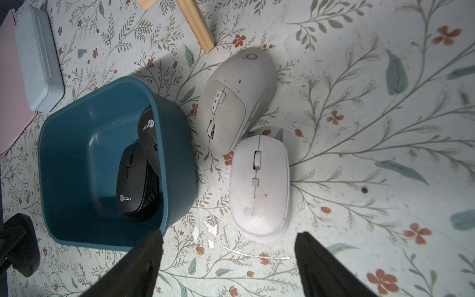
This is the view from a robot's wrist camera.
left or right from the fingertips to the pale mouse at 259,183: Right.
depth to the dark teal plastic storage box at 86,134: 0.28 m.
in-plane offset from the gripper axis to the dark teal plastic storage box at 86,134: Left 0.24 m and down 0.02 m.
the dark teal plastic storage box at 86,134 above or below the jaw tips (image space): Above.
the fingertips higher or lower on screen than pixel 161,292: Higher.
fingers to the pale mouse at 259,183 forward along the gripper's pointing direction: 0.06 m.
